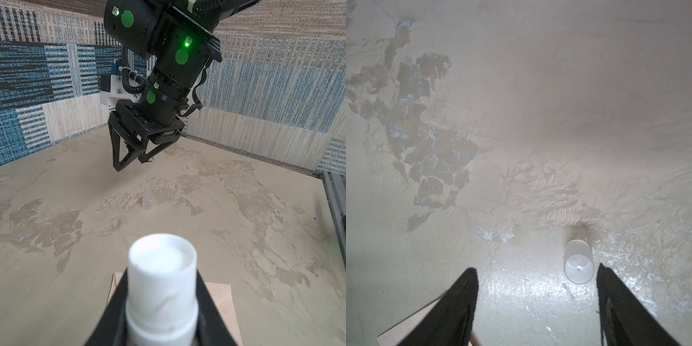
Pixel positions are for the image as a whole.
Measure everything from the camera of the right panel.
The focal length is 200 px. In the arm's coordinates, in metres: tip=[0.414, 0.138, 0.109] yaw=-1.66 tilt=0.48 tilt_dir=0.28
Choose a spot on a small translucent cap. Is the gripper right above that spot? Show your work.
Small translucent cap: pixel (577, 265)
Going straight down, the gripper lands at: (553, 226)
Gap right in the picture ≈ 0.021 m
Gap up in the picture ≈ -0.022 m
Picture right, in the arm's axes = (cos(yaw), sin(yaw)) = (cos(-1.66), sin(-1.66)) = (-0.089, -0.996)
Picture up, in the arm's axes = (-sin(yaw), cos(yaw)) = (0.996, -0.089)
Move = gap right * picture right + gap up * picture up = 0.021 * (-0.089, -0.996) + (-0.022) * (0.996, -0.089) = (-0.024, -0.019) m
Goal = tip + move = (0.414, 0.138) + (-0.024, -0.019) = (0.390, 0.119) m
Length of the move = sqrt((-0.024)^2 + (-0.019)^2) = 0.031 m
Lined up (within 0.02 m)? 0.031 >= 0.02, so no
